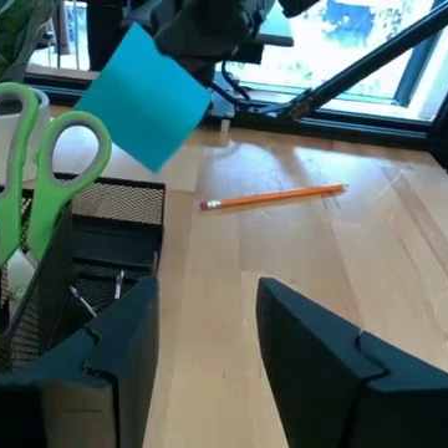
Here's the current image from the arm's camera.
After rotating the image 180 degrees, does the orange pencil at (315, 191) appear to the left of the green-handled scissors at (55, 192)?
yes
Would nudging the green-handled scissors at (55, 192) a little to the left in the camera's view make the gap between the green-handled scissors at (55, 192) and the gripper smaller or larger?
larger
Compared with the green-handled scissors at (55, 192), does the orange pencil at (315, 191) need the focus ring turned more toward minimum focus?
no
